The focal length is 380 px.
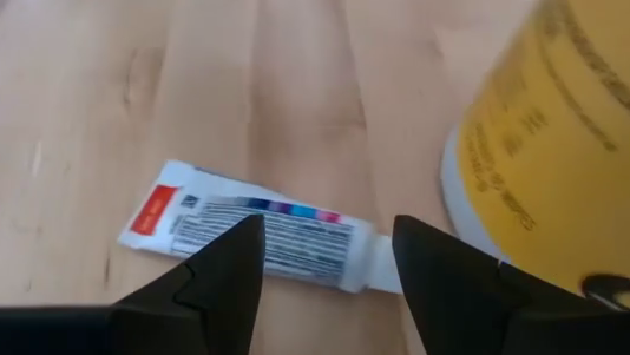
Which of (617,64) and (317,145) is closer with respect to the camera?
(617,64)

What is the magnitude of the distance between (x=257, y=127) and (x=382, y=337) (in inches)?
3.65

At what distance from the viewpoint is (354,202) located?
0.482 ft

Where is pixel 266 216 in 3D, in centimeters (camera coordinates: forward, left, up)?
(12.6, 1.6, -1.3)

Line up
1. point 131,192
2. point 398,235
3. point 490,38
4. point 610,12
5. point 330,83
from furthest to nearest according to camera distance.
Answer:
1. point 490,38
2. point 330,83
3. point 131,192
4. point 398,235
5. point 610,12

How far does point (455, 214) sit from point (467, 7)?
137 mm

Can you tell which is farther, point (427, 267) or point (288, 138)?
point (288, 138)

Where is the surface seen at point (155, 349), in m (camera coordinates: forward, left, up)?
(0.044, 0.019, -0.020)

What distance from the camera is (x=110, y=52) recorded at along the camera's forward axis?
0.174m

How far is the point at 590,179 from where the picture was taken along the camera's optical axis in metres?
0.090

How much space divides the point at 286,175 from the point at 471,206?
67 mm

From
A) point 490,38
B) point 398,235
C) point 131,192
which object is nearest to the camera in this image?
point 398,235

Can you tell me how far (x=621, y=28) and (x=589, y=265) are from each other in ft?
0.194

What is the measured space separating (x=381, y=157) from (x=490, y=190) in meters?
0.048

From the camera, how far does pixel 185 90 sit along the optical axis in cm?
16.7

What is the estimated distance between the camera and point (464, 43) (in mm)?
200

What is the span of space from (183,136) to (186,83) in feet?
0.098

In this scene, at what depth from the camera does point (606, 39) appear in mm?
78

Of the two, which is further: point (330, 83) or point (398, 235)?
point (330, 83)

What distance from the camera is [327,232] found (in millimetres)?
120

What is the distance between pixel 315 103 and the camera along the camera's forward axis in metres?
0.170

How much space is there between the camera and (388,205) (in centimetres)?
14.8

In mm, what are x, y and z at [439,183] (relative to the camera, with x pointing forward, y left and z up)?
(155, -49, -2)
